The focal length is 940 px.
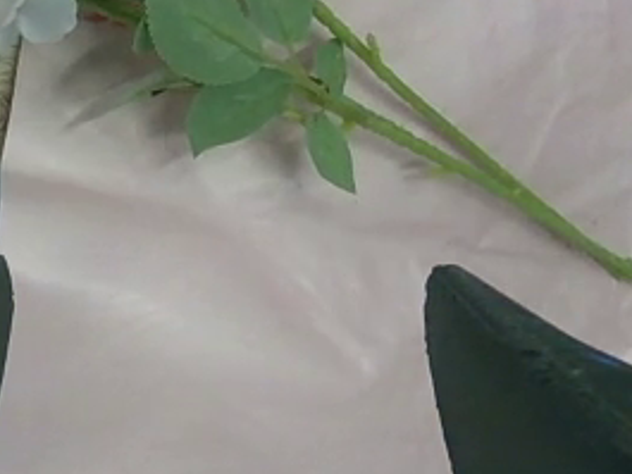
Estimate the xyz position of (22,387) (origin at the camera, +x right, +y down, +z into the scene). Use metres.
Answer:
(-0.100, 0.051, 0.316)

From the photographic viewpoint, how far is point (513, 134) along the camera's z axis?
0.401 m

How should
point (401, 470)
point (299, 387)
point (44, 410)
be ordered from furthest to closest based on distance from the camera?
point (401, 470) → point (299, 387) → point (44, 410)

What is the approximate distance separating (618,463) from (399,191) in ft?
0.981

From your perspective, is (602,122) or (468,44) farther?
(602,122)

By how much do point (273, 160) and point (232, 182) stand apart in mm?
18

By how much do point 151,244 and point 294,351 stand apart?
74 millimetres

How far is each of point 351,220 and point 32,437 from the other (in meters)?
0.143

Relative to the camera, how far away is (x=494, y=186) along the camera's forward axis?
1.286 ft

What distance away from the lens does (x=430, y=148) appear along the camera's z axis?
37.1 cm

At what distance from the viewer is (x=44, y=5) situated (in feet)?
0.793

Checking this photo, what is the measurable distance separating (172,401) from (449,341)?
0.225m

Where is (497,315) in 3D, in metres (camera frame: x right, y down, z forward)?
(0.022, 0.010, 0.120)

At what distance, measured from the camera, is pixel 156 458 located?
0.345m

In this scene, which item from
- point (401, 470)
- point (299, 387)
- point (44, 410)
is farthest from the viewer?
point (401, 470)

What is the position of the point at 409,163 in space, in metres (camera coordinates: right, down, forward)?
(0.036, -0.030, 0.378)

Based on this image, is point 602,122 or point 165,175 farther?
point 602,122

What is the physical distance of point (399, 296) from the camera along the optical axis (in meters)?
0.385

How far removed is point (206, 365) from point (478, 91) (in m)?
0.157

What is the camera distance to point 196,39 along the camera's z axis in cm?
27.2

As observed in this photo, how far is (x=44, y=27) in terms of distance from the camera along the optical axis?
0.248 metres

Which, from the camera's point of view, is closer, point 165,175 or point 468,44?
point 165,175

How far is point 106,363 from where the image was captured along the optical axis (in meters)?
0.329
